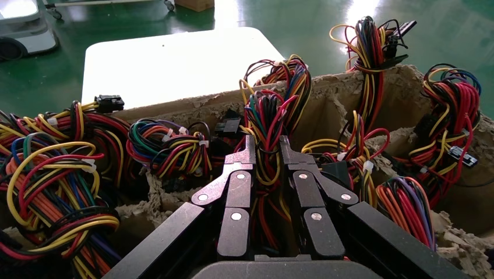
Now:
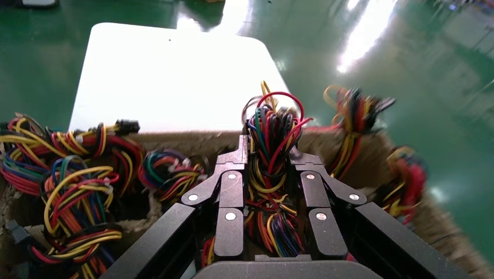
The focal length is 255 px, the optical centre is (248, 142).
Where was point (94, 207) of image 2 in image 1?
[77, 191]
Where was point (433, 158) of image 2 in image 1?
hidden
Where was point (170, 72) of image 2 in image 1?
[169, 75]
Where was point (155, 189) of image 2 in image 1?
[149, 163]
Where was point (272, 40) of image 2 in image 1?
[269, 31]
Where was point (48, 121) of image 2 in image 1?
hidden
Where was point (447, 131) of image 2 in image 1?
hidden
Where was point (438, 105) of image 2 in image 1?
[457, 61]
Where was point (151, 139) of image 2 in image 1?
[140, 115]
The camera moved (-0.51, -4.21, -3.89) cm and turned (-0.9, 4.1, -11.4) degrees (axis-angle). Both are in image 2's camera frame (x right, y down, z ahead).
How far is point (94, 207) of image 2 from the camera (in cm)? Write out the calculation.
Same point in image 1: (77, 191)
Lens distortion: small
Corrected for the turn = (77, 191) rotated by (0.9, -4.1, 11.4) degrees = (43, 151)
Shift in y = 151 − 207 = -56 px
Pixels from centre = 151 − 142 = 9 px
Depth = (focal length × move down − pixels from centre × move ahead) ÷ shift = (255 × (-4.21) − 9 × (-3.89)) ÷ (-56) = (-1073.55 − (-35.01)) ÷ (-56) = -1038.54 ÷ (-56) = 18.5 cm
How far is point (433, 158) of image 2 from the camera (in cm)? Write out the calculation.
Same point in image 1: hidden, so can't triangulate
Depth ≈ 185.5 cm
